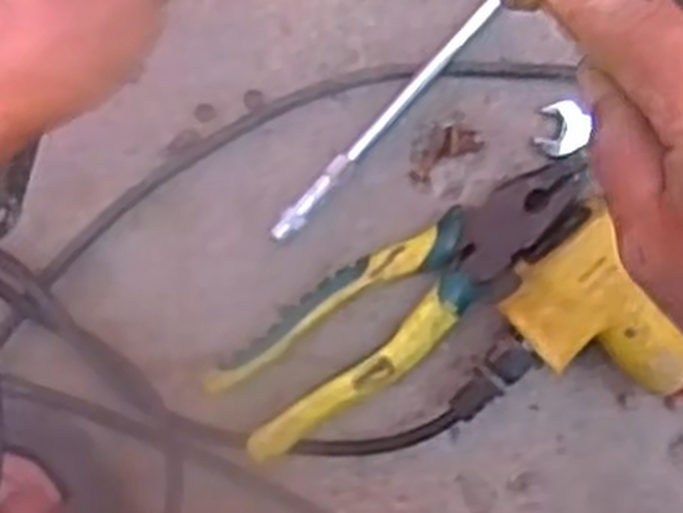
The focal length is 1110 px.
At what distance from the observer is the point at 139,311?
1.662ft

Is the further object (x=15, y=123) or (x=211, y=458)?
(x=211, y=458)

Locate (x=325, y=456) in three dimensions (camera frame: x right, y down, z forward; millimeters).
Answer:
(-7, 92, 520)

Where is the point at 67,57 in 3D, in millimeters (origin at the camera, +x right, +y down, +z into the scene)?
(-72, -52, 290)

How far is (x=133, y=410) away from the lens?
514mm

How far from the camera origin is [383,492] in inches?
20.72

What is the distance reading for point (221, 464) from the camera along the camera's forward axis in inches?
20.42

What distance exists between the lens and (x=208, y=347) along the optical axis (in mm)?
510

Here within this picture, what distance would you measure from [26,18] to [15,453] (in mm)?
265

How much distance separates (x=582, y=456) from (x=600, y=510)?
2.9cm

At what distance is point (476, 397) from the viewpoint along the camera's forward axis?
500mm

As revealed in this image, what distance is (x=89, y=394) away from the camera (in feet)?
1.69

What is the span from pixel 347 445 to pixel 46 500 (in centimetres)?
13.4

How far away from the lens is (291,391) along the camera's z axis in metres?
0.51

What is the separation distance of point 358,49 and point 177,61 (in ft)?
0.27

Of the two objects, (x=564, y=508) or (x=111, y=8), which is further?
(x=564, y=508)

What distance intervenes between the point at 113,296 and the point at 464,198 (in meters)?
0.17

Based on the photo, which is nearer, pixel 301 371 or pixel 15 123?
pixel 15 123

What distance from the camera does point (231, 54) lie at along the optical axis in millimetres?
486

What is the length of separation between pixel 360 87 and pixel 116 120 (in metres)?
0.11

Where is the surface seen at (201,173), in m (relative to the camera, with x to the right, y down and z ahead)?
(-0.063, -0.037, 0.500)
